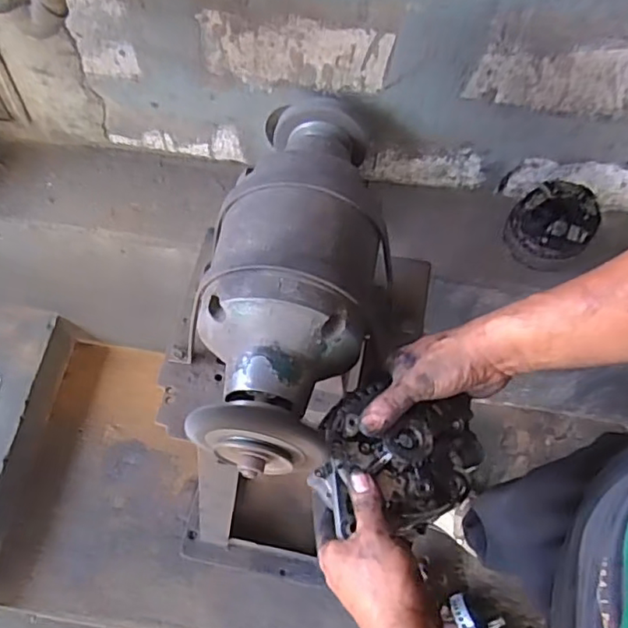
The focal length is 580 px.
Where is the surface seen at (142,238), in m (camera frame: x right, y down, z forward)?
(-0.337, -0.143, 1.128)

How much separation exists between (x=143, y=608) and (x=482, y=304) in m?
0.96

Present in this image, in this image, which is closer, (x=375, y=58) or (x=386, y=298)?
(x=386, y=298)

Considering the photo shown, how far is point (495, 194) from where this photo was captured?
1152mm

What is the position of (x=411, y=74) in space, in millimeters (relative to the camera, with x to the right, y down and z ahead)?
(145, -366, 983)

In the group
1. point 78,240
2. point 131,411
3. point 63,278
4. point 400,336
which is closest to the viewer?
point 400,336

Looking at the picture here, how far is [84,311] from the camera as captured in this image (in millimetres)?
1394

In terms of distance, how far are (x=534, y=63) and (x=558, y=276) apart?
35.5 cm

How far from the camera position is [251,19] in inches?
36.86

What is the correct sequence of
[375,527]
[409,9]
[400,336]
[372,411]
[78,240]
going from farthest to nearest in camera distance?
[78,240], [409,9], [400,336], [372,411], [375,527]

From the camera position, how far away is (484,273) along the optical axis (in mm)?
1099

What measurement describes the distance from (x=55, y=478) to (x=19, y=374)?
0.27 metres

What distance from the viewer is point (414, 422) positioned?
1.695 ft

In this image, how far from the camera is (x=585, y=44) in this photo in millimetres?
916

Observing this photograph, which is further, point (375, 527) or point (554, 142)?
point (554, 142)

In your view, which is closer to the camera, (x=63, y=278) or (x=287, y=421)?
(x=287, y=421)

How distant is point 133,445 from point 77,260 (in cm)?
49.0

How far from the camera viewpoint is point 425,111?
1.03 meters

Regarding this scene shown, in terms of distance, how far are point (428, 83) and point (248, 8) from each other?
300 mm

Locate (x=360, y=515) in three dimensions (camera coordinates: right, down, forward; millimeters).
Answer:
(37, 165, 467)

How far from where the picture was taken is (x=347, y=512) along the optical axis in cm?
48.5

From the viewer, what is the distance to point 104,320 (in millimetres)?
1418

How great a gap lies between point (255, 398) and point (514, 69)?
0.72m
